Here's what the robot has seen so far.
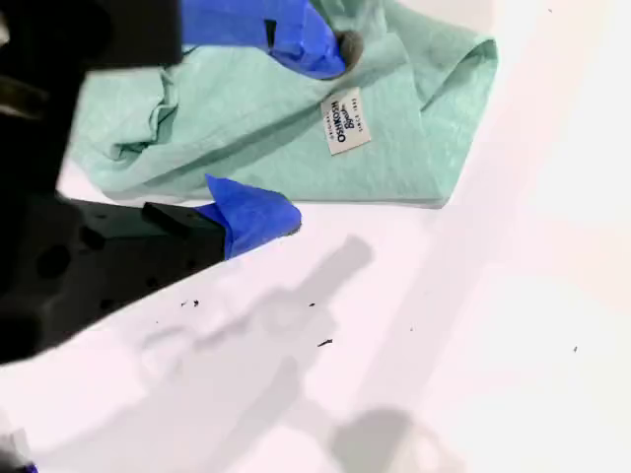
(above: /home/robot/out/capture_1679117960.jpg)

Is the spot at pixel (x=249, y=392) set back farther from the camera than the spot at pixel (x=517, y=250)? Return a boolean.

true

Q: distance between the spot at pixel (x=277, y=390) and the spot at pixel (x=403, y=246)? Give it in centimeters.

8.9 cm

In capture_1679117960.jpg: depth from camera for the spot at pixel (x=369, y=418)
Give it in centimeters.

16.7 cm

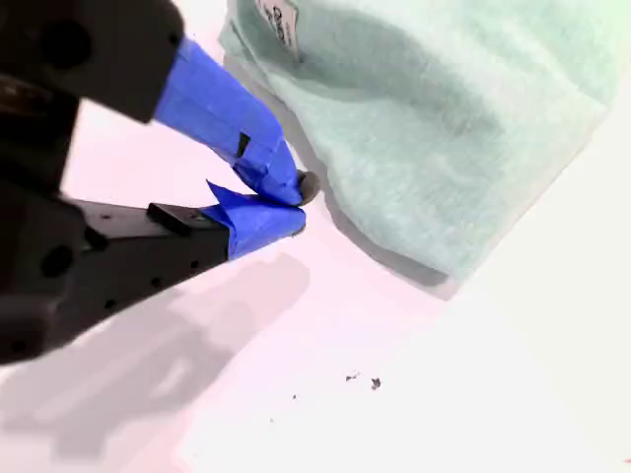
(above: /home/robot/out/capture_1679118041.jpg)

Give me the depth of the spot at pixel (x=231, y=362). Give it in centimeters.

12.6 cm

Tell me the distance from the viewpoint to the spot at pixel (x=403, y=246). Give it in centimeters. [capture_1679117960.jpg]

16.8 cm

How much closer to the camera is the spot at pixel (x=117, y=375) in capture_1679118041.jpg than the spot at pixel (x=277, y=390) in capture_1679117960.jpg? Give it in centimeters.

6.1 cm

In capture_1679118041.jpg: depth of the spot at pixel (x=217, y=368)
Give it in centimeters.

12.5 cm

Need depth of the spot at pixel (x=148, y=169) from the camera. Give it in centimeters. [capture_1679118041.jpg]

16.3 cm

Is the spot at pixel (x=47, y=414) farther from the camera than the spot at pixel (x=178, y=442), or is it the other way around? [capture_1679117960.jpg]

the spot at pixel (x=47, y=414)

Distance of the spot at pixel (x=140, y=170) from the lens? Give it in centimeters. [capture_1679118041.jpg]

16.3 cm

